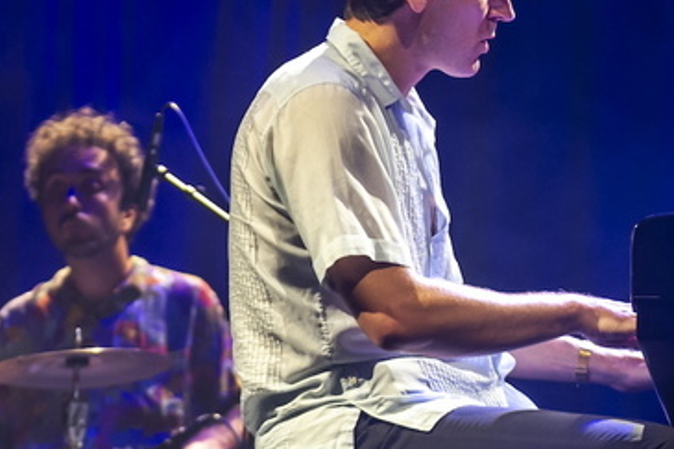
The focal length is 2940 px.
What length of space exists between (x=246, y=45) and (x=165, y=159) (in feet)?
2.03

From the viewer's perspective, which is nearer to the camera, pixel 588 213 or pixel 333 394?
pixel 333 394

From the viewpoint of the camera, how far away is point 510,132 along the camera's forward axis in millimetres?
9794

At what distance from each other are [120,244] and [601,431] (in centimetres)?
610

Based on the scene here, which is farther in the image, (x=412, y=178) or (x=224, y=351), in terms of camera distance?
(x=224, y=351)

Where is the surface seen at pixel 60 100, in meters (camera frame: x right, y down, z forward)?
(-1.03, -0.46, 10.93)

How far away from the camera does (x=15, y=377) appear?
9.41 m

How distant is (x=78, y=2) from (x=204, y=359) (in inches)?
57.2

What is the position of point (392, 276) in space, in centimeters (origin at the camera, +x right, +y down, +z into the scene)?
(9, 8, 472)

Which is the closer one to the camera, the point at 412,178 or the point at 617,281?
the point at 412,178

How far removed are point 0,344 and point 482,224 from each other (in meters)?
1.86

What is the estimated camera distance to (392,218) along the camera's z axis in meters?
4.91

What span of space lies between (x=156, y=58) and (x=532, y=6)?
1585 mm

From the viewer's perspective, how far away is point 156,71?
10.8 m

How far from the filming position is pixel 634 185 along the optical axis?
9.53 meters

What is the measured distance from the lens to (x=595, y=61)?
971 cm

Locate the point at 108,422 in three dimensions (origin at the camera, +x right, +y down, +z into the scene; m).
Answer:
(-0.78, 0.68, 10.07)

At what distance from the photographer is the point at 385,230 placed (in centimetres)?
484

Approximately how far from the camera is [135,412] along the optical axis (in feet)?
33.2

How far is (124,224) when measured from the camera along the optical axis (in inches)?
418

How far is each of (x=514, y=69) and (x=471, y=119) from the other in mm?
219
